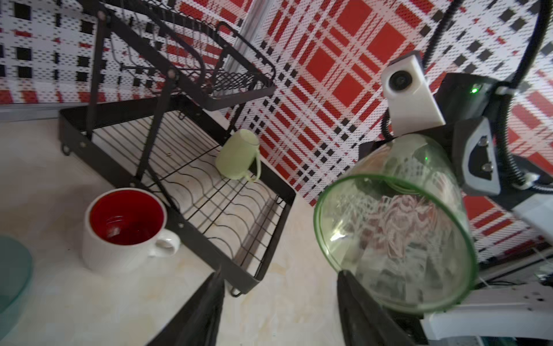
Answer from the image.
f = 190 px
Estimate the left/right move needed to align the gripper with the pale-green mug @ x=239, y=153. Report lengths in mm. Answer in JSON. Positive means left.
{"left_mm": 95}
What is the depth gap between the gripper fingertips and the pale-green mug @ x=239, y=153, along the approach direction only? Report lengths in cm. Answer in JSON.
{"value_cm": 36.8}
